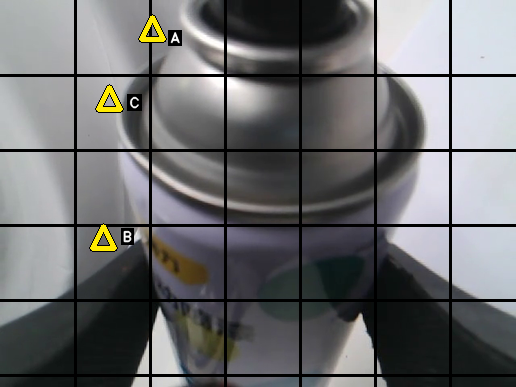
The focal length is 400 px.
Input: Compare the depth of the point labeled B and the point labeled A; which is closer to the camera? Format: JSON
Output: {"value": "point labeled A"}
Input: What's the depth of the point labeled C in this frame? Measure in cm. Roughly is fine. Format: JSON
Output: {"value_cm": 75}
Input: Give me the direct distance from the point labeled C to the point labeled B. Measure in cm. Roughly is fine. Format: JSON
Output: {"value_cm": 37}
